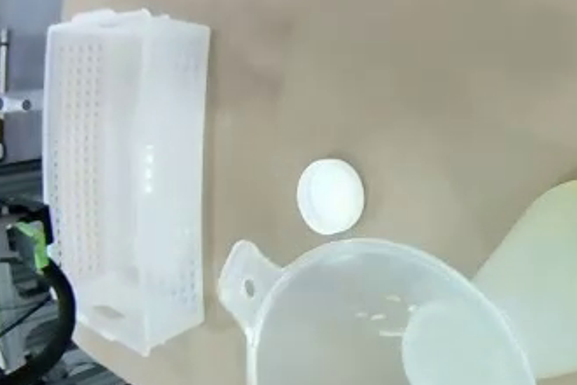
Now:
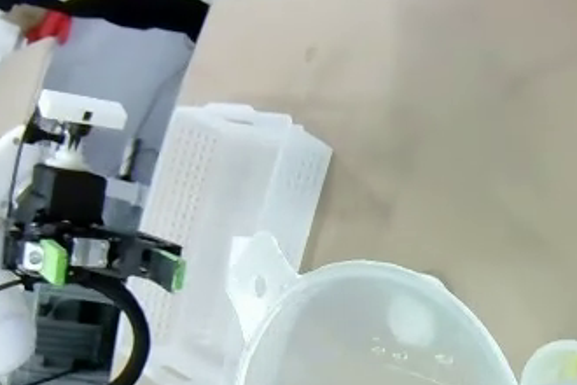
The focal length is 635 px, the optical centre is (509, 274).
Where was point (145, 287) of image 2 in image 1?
[65, 224]
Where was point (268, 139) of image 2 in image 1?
[147, 32]
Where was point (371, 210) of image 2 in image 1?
[263, 92]
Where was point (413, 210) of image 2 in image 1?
[306, 84]
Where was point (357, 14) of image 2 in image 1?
out of view
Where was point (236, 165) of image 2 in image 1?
[126, 67]
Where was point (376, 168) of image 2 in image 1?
[261, 41]
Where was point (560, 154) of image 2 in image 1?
out of view
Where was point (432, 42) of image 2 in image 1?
out of view
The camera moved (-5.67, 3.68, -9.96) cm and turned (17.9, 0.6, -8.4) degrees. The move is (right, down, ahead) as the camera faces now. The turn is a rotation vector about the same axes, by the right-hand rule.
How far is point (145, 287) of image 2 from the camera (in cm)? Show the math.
In image 1: (65, 224)
Lens distortion: too large to triangulate
Depth: about 65.4 cm
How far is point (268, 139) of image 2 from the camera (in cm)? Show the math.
In image 1: (147, 32)
Lens distortion: too large to triangulate
Depth: about 63.8 cm
